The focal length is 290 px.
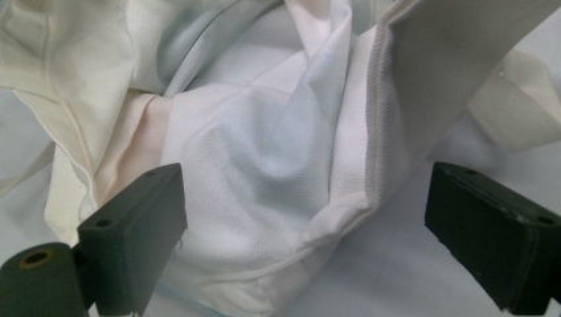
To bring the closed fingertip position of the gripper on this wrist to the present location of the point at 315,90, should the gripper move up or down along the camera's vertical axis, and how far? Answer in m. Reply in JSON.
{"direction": "up", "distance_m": 0.046}

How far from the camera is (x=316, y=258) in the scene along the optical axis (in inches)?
5.72

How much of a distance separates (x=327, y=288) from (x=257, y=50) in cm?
20.3

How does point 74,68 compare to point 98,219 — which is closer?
point 98,219

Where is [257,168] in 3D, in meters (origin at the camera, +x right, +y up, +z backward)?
(-0.011, -0.005, -0.143)

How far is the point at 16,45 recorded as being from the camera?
0.647ft

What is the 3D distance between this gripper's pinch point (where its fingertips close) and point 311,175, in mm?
30

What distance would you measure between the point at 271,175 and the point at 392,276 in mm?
96

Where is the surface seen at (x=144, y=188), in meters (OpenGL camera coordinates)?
(-0.037, -0.008, -0.079)

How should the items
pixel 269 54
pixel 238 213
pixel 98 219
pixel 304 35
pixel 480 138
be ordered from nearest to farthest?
pixel 98 219, pixel 238 213, pixel 480 138, pixel 304 35, pixel 269 54

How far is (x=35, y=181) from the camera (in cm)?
25.3

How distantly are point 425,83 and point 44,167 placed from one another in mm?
310

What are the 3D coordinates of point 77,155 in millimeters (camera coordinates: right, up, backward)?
(-118, 2, -167)

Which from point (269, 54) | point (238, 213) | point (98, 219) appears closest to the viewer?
point (98, 219)

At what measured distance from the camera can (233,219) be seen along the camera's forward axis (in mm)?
143

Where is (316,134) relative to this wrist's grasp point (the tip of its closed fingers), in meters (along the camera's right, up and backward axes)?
(0.010, 0.021, -0.036)

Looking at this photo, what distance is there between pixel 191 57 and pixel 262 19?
8.5cm

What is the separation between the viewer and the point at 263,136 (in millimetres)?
160

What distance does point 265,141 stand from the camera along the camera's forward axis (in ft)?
0.52

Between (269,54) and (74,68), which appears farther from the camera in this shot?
(269,54)

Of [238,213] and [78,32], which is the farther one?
[78,32]

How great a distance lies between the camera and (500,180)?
0.17m

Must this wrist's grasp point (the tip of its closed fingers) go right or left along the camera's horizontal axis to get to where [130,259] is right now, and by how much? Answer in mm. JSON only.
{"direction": "left", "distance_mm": 41}

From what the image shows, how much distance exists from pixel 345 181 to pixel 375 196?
0.04 meters

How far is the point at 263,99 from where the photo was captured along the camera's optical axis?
17.9cm

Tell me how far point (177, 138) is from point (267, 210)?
67mm

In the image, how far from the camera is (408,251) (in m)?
0.17
